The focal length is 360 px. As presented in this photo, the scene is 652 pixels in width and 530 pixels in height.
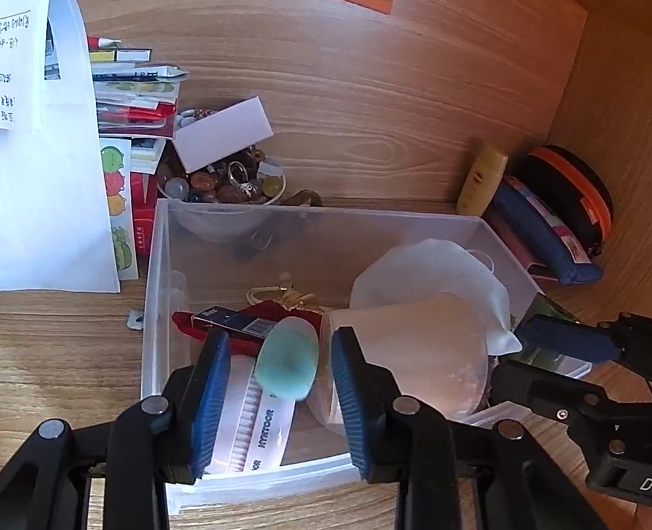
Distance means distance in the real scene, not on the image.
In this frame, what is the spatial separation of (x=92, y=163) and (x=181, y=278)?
10.1 cm

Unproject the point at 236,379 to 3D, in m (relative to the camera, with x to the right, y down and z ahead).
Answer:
(-0.035, 0.047, 0.136)

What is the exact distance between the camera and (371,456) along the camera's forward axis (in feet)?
0.232

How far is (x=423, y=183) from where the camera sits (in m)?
0.432

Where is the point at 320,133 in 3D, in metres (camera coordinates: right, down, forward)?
(-0.004, -0.131, 0.340)

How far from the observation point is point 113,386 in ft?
0.571

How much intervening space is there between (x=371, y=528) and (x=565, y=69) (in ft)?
1.874

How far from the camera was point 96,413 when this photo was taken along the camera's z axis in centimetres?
15.8

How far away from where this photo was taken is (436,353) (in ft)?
0.455

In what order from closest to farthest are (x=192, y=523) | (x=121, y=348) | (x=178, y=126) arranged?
1. (x=192, y=523)
2. (x=121, y=348)
3. (x=178, y=126)

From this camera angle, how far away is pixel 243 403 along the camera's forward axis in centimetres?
12.8

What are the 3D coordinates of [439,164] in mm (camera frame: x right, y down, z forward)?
(144, -124, 420)

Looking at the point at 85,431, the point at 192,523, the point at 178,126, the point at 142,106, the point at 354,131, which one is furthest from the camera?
the point at 354,131

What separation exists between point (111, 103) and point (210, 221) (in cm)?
9.4

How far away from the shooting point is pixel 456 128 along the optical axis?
0.391 meters

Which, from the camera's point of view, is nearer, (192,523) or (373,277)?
(192,523)

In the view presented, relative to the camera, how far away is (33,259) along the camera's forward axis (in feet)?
0.601

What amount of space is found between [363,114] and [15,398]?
383 millimetres

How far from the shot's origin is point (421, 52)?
0.311 metres

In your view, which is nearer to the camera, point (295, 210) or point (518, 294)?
point (295, 210)

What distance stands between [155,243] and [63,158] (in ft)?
0.249

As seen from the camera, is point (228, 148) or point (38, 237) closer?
point (38, 237)

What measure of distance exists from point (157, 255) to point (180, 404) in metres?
0.101
